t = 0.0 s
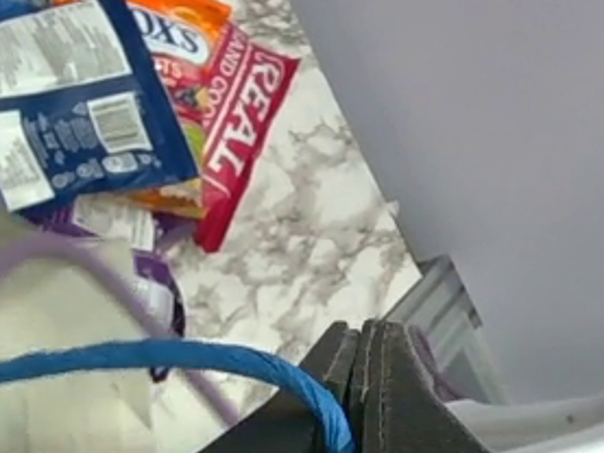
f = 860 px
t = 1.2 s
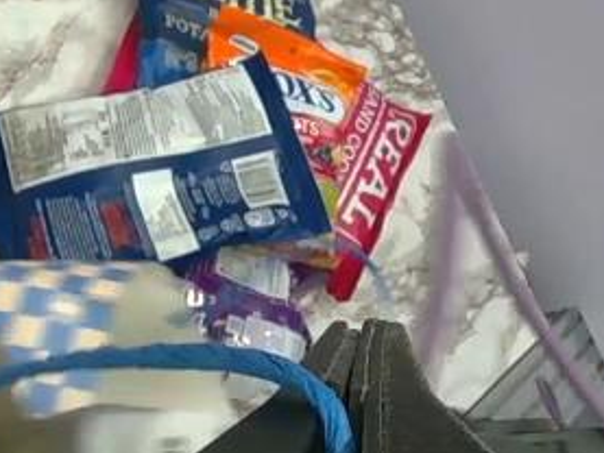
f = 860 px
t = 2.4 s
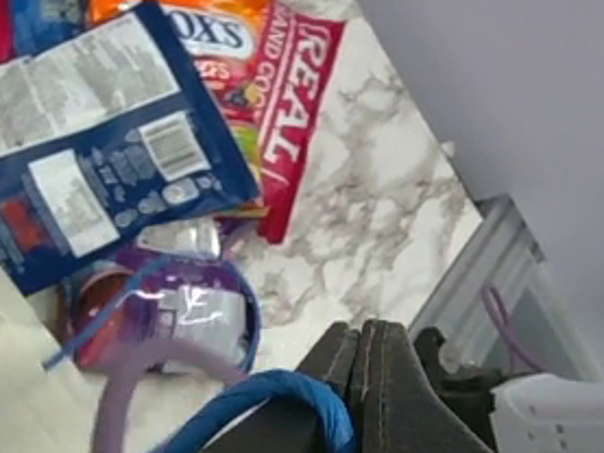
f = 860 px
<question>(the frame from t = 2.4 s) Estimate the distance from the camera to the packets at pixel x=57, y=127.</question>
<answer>approximately 48.8 cm</answer>
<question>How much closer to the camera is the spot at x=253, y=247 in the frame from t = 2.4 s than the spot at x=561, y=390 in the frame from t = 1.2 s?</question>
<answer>20.2 cm</answer>
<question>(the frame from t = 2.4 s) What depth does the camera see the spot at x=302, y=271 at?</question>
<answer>approximately 68.7 cm</answer>
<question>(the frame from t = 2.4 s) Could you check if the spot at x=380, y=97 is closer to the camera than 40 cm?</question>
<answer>nope</answer>
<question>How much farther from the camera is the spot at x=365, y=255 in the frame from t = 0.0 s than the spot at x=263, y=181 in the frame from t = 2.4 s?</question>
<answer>21.7 cm</answer>
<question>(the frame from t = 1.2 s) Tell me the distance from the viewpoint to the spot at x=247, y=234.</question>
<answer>approximately 54.2 cm</answer>
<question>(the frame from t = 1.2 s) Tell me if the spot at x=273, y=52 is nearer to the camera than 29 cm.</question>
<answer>nope</answer>
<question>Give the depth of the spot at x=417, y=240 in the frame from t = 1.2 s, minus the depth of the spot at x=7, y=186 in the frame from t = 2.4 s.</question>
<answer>30.2 cm</answer>
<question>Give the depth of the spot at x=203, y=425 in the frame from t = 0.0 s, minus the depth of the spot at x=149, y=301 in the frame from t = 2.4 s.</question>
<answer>8.9 cm</answer>
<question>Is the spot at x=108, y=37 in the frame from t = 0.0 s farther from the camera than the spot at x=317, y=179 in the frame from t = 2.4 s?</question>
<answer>nope</answer>
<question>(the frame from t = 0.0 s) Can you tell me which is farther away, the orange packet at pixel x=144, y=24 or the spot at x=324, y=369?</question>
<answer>the orange packet at pixel x=144, y=24</answer>
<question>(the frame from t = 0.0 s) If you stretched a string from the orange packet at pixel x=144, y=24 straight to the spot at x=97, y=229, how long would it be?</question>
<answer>approximately 14.0 cm</answer>
